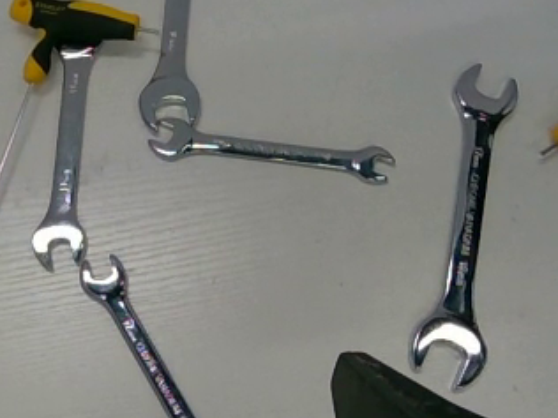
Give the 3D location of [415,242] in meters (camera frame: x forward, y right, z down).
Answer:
(0.386, 0.072, 0.019)

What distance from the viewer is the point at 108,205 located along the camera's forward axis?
37.5 cm

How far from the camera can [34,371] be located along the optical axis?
341mm

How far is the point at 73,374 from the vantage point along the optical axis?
0.34 m

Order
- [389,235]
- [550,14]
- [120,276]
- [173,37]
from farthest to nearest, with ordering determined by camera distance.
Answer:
[550,14], [173,37], [389,235], [120,276]

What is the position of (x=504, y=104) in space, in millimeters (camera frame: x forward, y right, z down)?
(417, 123, -56)

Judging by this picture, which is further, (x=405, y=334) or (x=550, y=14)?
(x=550, y=14)

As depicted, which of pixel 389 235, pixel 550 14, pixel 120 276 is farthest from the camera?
pixel 550 14

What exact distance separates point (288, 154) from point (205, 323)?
106 mm

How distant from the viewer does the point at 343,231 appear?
0.38m

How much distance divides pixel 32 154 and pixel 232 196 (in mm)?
116

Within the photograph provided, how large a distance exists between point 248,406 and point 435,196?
0.15m

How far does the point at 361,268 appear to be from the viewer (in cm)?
37.8

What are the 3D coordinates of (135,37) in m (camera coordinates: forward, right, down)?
(0.408, -0.085, -0.100)

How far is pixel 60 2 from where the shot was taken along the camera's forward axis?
39.7cm

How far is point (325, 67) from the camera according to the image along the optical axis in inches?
16.40

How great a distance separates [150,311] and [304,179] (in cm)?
11.2

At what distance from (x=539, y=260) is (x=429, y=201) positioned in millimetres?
64

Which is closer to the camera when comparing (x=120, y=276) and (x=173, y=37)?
(x=120, y=276)

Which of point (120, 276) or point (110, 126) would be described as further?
point (110, 126)

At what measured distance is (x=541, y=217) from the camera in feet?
1.31

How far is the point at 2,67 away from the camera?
39.7 cm

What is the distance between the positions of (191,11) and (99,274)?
0.553 feet
